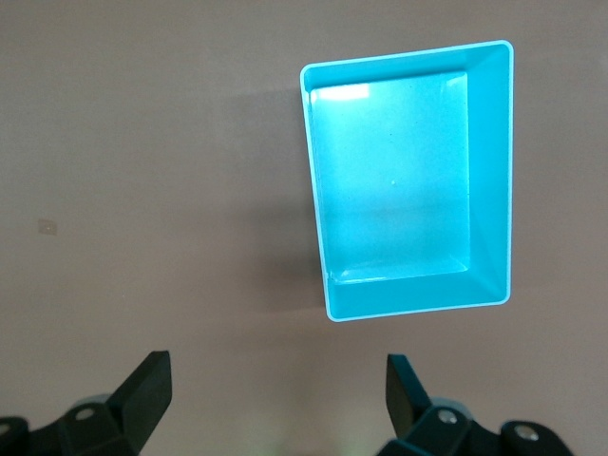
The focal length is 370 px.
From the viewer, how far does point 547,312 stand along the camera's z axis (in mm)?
588

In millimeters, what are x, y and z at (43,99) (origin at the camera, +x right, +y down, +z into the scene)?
(-372, -184, 514)

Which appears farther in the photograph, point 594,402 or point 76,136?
point 594,402

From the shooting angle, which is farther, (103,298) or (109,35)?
(103,298)

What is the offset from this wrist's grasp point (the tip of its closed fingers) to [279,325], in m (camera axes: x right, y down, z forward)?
(-0.032, 0.096, 0.434)

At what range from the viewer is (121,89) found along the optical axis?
511mm

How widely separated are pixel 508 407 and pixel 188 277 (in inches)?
23.16

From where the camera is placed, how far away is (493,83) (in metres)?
0.431

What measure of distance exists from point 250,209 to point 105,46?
0.971 ft

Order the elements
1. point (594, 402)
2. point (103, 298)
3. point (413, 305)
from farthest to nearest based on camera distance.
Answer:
1. point (594, 402)
2. point (103, 298)
3. point (413, 305)

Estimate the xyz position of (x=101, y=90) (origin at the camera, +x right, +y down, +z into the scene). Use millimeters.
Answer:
(-288, -195, 511)

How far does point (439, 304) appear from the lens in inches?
18.76

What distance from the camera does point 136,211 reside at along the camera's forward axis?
21.79 inches

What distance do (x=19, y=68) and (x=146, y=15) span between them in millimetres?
195

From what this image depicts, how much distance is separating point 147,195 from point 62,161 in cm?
13.2

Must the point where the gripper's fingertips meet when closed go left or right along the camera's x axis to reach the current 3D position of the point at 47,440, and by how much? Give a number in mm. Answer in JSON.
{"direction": "left", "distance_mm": 61}

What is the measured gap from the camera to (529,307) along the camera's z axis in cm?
58.7

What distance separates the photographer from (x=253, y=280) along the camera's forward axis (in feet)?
1.901

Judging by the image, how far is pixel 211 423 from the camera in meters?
0.647

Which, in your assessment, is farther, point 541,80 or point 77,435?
point 541,80

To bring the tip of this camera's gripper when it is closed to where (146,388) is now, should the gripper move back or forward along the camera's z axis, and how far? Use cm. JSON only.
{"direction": "back", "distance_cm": 3.7}

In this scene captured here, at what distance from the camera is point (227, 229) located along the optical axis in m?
0.559

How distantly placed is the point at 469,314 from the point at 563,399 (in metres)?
0.241

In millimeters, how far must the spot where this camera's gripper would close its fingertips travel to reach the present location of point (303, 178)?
399

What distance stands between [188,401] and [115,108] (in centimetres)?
49.0

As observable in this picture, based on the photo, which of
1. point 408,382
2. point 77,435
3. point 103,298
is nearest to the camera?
point 77,435

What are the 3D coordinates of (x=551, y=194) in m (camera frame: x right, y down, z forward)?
(0.364, -0.052, 0.541)
